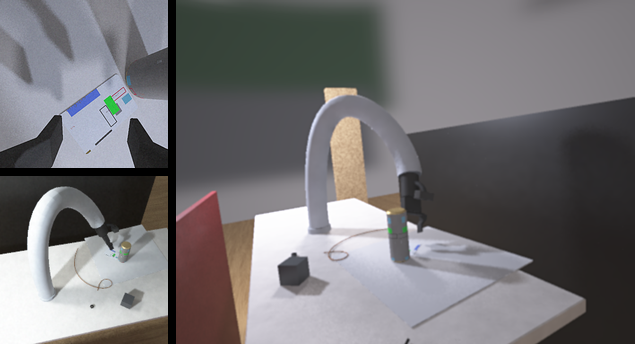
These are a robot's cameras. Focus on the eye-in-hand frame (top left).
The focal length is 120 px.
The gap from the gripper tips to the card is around 4.7 centimetres.
